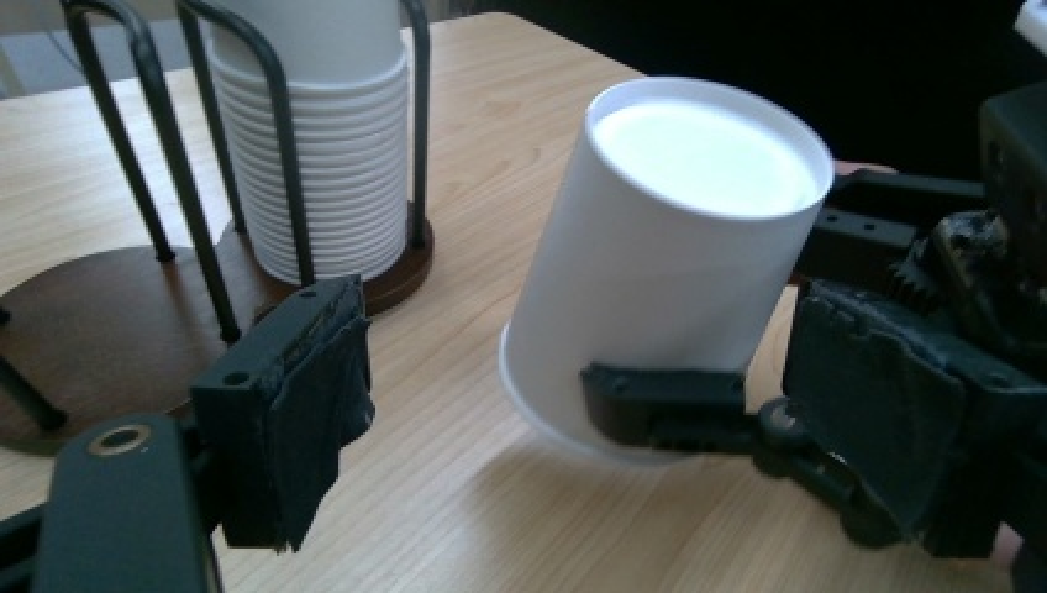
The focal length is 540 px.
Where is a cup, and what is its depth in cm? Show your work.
Location: (685, 310)
Endpoints: (546, 226), (772, 312)
Apparent size = sqrt((772 - 546)^2 + (312 - 226)^2) = 242 px
Actual size: about 6.4 cm
Depth = focal length * actual size / apparent size = 540 * 6.4 / 242 = 14.3 cm
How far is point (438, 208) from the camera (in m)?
0.332
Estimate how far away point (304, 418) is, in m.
0.078
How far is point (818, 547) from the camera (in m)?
0.206
